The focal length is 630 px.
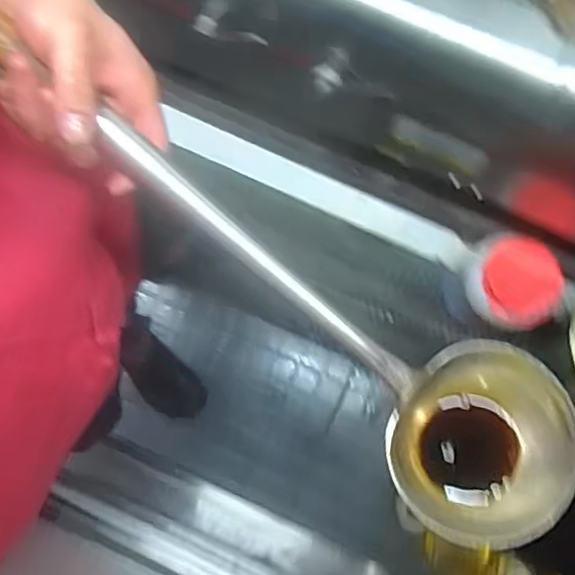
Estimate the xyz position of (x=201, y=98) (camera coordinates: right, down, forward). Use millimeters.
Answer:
(-190, -415, 1383)

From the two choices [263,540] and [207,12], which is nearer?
[207,12]

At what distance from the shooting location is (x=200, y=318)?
4.968ft

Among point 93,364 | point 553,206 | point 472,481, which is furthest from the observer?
point 553,206

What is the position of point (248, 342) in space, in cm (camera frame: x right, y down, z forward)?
(-9.3, 13.1, 150.5)

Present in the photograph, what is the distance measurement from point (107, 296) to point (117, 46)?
6.73 inches

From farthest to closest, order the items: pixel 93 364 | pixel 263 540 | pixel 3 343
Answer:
pixel 263 540
pixel 93 364
pixel 3 343

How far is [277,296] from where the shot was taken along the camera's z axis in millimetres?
1490

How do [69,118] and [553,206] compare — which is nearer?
[69,118]

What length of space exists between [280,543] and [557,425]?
86.8 cm

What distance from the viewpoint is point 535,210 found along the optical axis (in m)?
1.112

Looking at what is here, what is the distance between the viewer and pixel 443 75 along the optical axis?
0.814 meters

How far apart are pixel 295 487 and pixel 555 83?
1013mm

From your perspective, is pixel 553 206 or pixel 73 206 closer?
pixel 73 206

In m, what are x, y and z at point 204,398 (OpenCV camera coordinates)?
(-0.193, 0.258, 1.461)

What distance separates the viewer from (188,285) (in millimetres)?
1510

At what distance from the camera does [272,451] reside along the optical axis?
1.449m

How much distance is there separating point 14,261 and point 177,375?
110.7 cm

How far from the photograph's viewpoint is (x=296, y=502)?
1406mm

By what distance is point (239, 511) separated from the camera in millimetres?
1208

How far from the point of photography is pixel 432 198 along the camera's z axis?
1336 mm

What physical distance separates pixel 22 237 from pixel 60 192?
0.072 meters

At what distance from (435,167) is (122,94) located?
0.793 meters
